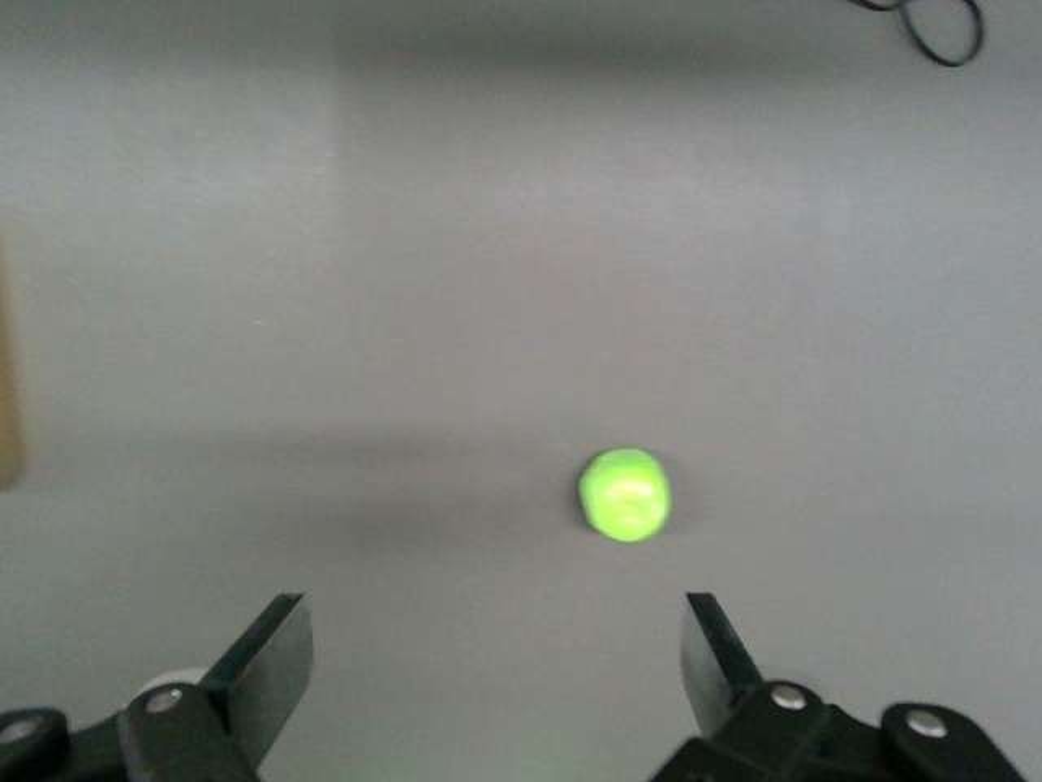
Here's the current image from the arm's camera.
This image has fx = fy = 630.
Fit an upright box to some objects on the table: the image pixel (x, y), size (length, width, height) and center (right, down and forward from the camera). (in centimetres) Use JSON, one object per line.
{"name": "bright green ball", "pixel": [624, 494], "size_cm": [7.2, 7.2, 7.0], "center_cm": [8.8, 8.3, 54.5]}

